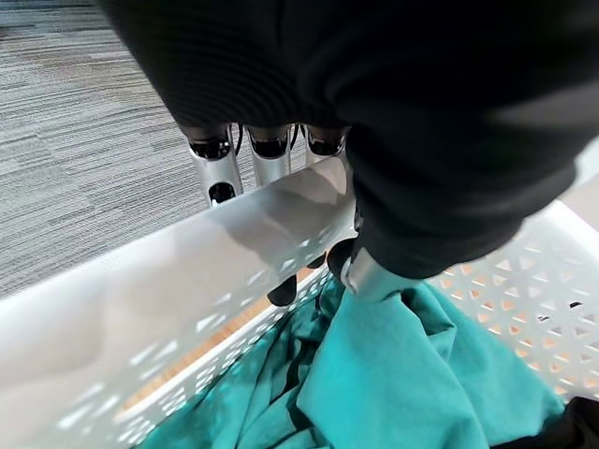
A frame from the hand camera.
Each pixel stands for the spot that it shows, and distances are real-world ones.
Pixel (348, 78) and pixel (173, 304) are 2.4 inches apart.
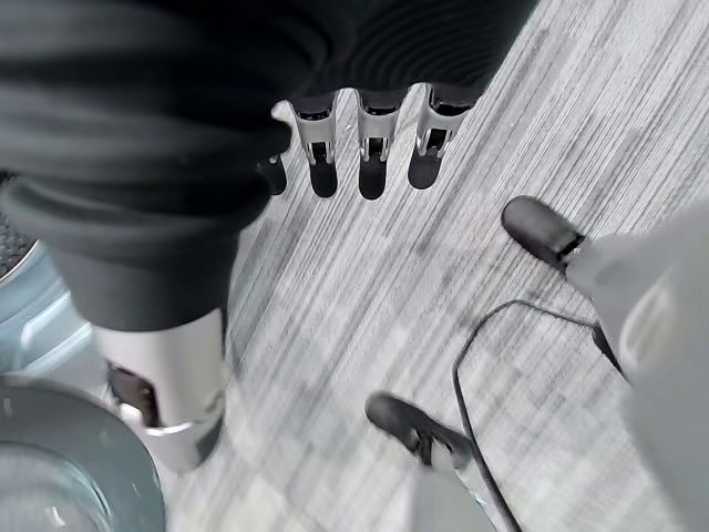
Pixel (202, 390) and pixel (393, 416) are 22.1 inches apart.
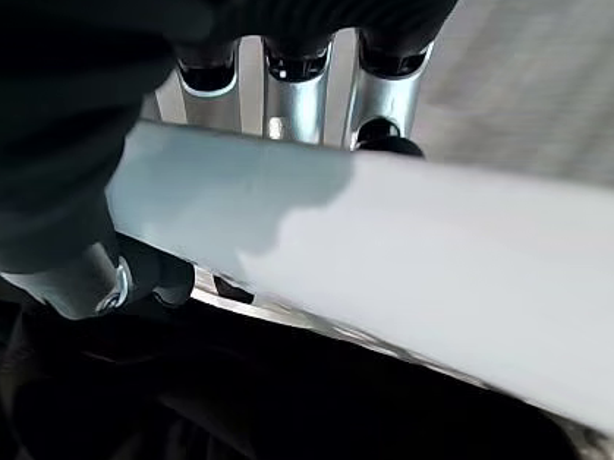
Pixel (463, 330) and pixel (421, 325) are 0.2 inches apart.
